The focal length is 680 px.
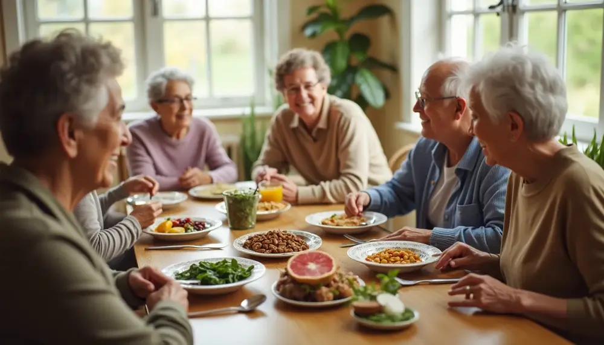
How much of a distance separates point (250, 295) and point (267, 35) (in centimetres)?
330

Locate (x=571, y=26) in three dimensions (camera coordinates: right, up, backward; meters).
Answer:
(1.21, 0.65, -3.06)

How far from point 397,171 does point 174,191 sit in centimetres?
117

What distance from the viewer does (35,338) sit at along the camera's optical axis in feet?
3.84

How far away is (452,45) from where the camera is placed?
4082 mm

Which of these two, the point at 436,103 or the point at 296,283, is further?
the point at 436,103

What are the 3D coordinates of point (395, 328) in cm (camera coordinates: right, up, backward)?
(20, -33, -145)

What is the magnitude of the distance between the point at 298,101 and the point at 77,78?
6.60 ft

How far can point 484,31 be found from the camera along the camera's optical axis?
3709 mm

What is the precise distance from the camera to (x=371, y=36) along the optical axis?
4660 millimetres

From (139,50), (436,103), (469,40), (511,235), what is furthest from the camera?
(139,50)

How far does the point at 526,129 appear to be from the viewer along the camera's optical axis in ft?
5.47

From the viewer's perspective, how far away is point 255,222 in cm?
244

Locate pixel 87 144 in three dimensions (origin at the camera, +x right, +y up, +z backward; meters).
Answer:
(-0.43, 0.06, -1.35)

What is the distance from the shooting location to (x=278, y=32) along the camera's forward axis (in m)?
4.57

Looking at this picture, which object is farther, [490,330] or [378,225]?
[378,225]

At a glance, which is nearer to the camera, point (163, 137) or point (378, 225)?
point (378, 225)

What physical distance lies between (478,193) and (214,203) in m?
1.19

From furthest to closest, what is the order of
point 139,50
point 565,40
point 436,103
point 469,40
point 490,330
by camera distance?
point 139,50, point 469,40, point 565,40, point 436,103, point 490,330

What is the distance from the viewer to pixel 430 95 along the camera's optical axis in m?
2.29

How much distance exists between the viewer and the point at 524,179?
69.3 inches

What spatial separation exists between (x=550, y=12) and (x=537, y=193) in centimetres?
176

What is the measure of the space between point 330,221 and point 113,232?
742mm
